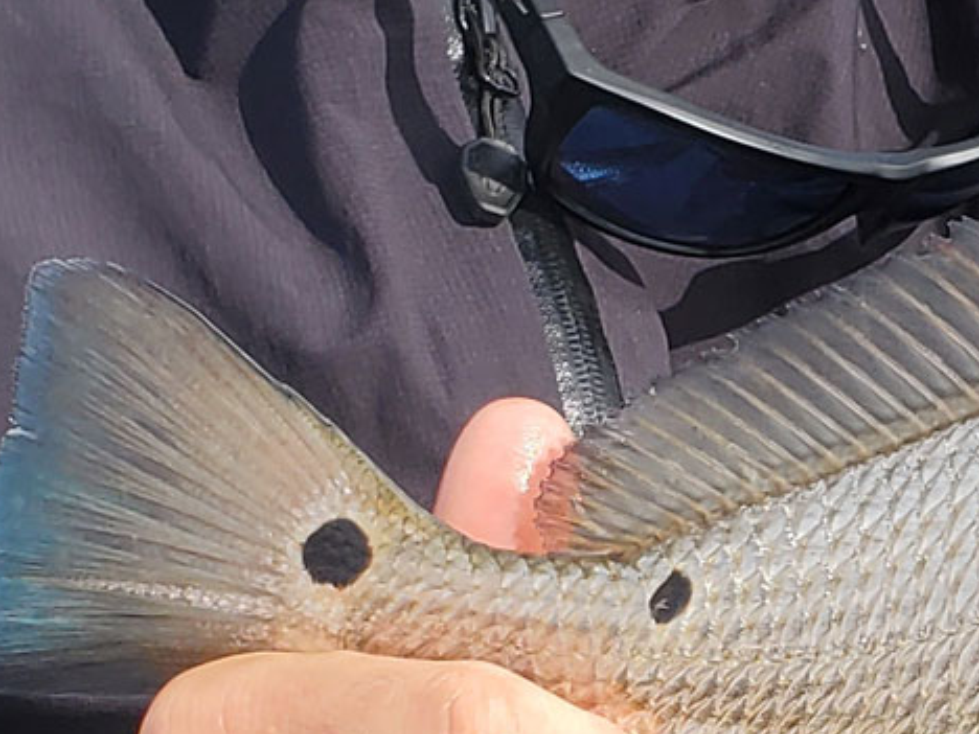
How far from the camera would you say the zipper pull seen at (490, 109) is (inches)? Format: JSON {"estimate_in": 16.1}
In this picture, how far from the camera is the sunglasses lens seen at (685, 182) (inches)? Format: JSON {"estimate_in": 16.4}
